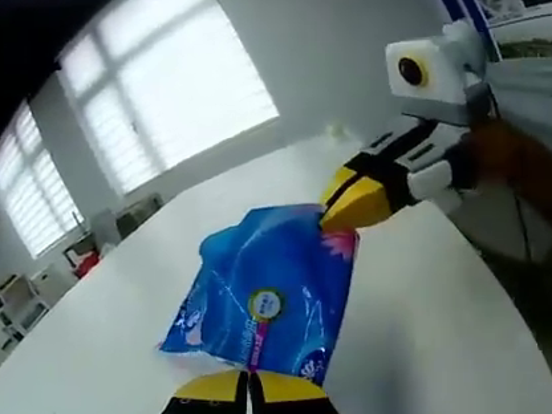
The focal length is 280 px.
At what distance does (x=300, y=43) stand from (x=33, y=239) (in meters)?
4.371

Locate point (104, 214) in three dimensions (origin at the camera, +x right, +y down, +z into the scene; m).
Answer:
(-1.375, 0.026, 1.974)

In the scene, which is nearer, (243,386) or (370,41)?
(243,386)

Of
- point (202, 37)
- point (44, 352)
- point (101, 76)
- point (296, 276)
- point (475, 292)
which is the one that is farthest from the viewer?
point (101, 76)

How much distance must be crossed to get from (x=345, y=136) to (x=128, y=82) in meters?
2.013

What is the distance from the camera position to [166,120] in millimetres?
2171

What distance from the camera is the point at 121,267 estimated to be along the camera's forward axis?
0.773m

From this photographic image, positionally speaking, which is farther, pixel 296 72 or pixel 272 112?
pixel 272 112

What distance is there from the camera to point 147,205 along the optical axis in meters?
2.198

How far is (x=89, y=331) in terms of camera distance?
17.72 inches

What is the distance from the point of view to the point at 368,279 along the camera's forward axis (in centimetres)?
29.4

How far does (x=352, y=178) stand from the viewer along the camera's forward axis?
0.194 metres

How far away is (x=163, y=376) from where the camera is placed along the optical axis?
0.263 metres

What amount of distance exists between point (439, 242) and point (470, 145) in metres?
0.170

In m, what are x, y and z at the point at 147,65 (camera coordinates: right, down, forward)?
(-1.046, -1.234, 2.005)

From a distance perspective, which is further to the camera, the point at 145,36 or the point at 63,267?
the point at 63,267

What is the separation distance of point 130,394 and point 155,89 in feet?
7.724

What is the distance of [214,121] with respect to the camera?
2.124 metres

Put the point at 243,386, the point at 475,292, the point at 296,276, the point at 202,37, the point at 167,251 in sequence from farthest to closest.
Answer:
1. the point at 202,37
2. the point at 167,251
3. the point at 475,292
4. the point at 296,276
5. the point at 243,386

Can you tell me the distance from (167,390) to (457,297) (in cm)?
30.8

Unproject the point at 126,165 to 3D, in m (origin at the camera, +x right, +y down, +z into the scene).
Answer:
(-1.390, -0.427, 2.382)

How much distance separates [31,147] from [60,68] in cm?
116.5

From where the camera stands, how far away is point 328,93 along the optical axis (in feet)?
6.199
